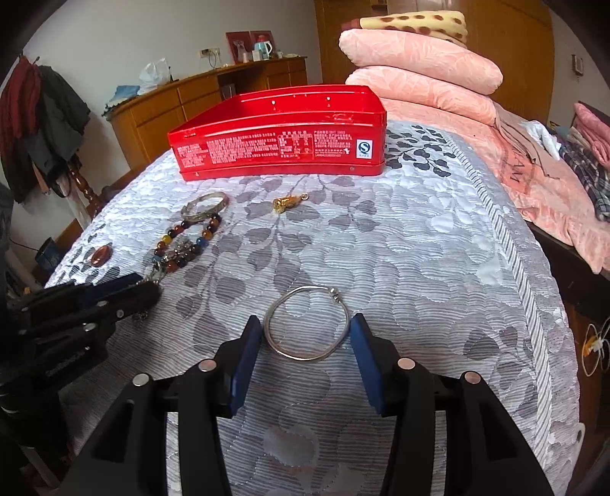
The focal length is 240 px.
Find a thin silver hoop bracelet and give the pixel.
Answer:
[306,324]

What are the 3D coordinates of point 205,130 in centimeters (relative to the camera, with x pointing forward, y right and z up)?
(20.4, -10.5, 13.6)

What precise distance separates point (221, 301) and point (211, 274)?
25mm

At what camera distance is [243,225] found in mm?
187

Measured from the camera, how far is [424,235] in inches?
6.31

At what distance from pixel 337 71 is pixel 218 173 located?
4.110 metres

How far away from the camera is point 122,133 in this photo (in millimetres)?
1097

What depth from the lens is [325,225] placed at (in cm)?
17.9

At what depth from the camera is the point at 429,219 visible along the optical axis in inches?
6.78

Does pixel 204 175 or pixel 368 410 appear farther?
pixel 204 175

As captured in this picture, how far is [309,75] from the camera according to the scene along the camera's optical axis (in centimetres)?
289.5

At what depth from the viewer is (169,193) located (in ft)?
0.814

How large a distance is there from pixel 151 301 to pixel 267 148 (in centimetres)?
17.5

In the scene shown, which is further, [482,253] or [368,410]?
[482,253]

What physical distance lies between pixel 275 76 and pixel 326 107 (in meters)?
2.171

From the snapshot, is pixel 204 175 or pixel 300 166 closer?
pixel 300 166

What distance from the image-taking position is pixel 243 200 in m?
0.212

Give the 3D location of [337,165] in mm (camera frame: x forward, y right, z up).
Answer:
(218, 33, 94)
